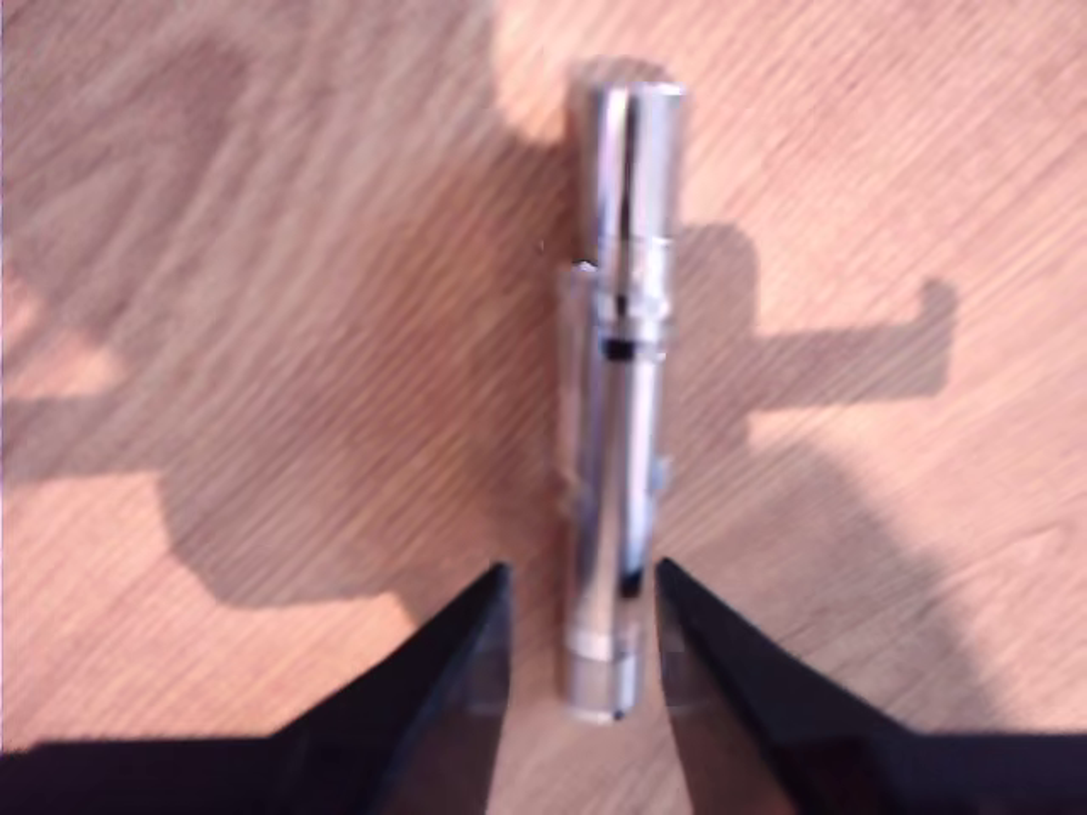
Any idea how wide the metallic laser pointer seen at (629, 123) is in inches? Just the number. 0.7
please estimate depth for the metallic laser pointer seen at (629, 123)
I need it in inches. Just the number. 4.6
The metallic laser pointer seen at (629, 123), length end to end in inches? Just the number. 4.5
